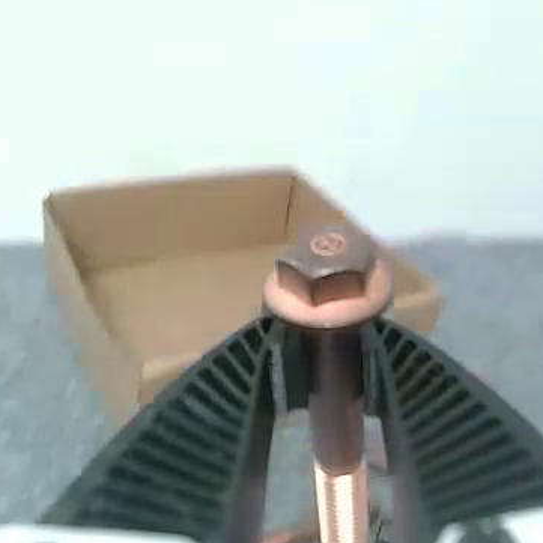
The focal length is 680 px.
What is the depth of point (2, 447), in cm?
34.0
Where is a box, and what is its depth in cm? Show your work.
Pixel: (161, 263)
Edge pixels: (66, 323), (259, 171)
Apparent size = sqrt((259 - 66)**2 + (323 - 171)**2) = 246 px
Physical size ~ 17.8 cm
Distance from the camera = focal length * physical size / apparent size = 680 * 17.8 / 246 = 49.2 cm
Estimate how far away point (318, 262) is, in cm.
11.8
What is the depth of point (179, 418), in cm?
9.7
